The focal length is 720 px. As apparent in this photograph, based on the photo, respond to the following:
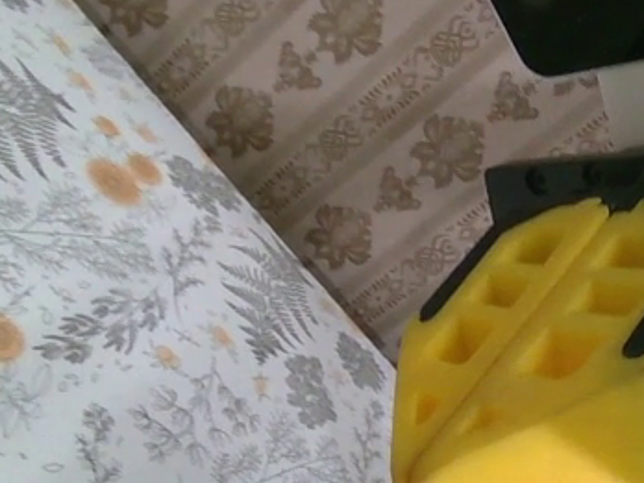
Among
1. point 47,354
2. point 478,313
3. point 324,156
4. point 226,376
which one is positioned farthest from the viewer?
point 324,156

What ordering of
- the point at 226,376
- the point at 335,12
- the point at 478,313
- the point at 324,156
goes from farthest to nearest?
the point at 324,156 → the point at 335,12 → the point at 226,376 → the point at 478,313

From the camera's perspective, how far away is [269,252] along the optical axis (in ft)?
2.07

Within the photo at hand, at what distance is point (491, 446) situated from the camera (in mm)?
91

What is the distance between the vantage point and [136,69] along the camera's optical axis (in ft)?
2.34

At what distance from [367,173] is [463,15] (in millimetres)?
162

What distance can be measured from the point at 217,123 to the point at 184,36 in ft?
0.26

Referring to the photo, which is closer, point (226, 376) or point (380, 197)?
point (226, 376)

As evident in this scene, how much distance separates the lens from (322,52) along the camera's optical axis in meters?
0.66

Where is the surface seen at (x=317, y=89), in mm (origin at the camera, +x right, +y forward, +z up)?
(-2, 667, 135)

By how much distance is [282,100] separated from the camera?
680mm

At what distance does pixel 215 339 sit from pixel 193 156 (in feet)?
0.64

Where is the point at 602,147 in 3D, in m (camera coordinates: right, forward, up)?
(0.244, 0.610, 0.083)

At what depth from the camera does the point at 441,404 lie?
0.341 ft

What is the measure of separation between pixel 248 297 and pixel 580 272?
1.531 feet

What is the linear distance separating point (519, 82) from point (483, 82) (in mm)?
30

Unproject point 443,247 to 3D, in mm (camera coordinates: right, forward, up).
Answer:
(115, 677, -5)

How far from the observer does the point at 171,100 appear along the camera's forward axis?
2.335ft

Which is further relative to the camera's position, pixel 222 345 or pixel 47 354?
pixel 222 345

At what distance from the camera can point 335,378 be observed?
0.58 m

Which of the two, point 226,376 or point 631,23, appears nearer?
point 631,23

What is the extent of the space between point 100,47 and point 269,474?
38.1cm

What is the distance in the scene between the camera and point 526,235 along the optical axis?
12.8 cm
